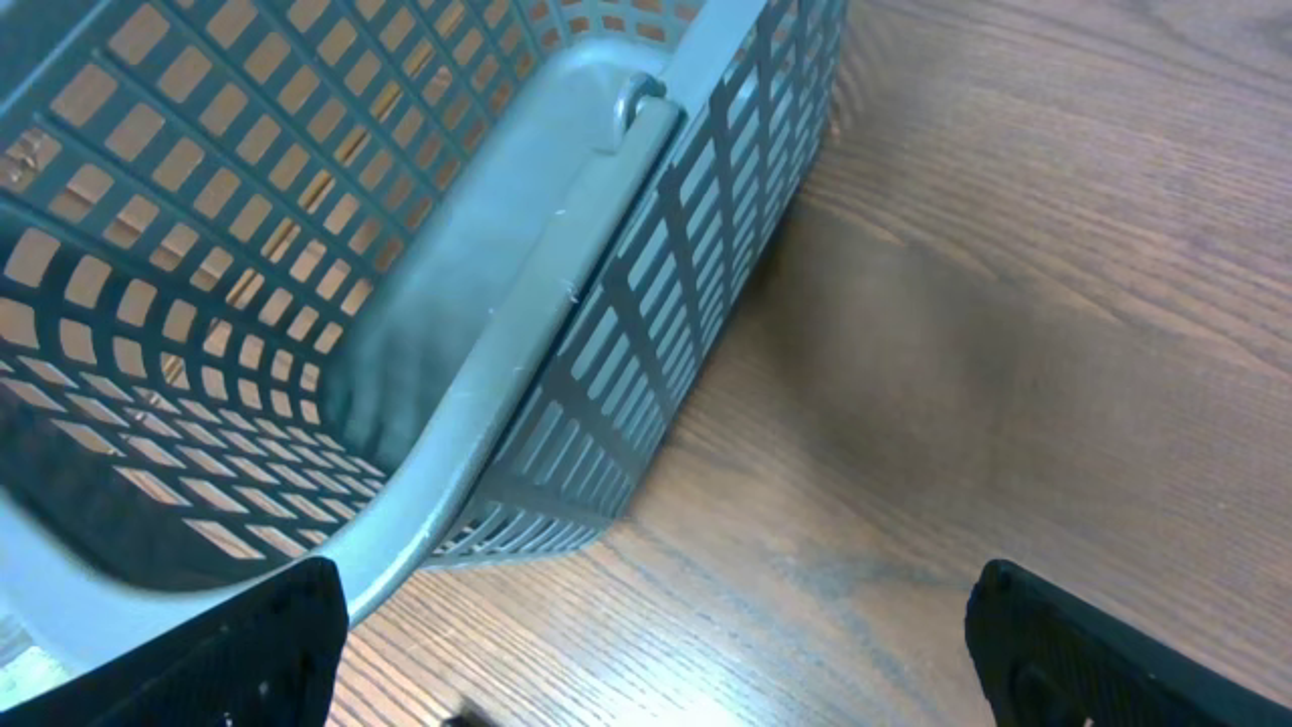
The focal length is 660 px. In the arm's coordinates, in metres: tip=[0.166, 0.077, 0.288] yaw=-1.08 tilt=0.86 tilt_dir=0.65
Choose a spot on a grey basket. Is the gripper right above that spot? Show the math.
Grey basket: pixel (388, 219)
Spot straight below the gripper: (744, 626)
Offset right in the picture ≈ -0.224 m
Offset up in the picture ≈ 0.253 m
Picture right, in the arm's axes = (cos(yaw), sin(yaw)) = (cos(-1.08), sin(-1.08)) = (0.471, -0.882)
Picture up, in the arm's axes = (-sin(yaw), cos(yaw)) = (0.882, 0.471)
Move = offset right × picture right + offset up × picture up = -0.224 × (0.471, -0.882) + 0.253 × (0.882, 0.471) = (0.118, 0.317) m
Goal = tip + move = (0.166, 0.077) + (0.118, 0.317) = (0.284, 0.394) m
Length of the move = √(0.118² + 0.317²) = 0.338 m
Lined up (within 0.02 m)? 0.338 ≥ 0.02, so no
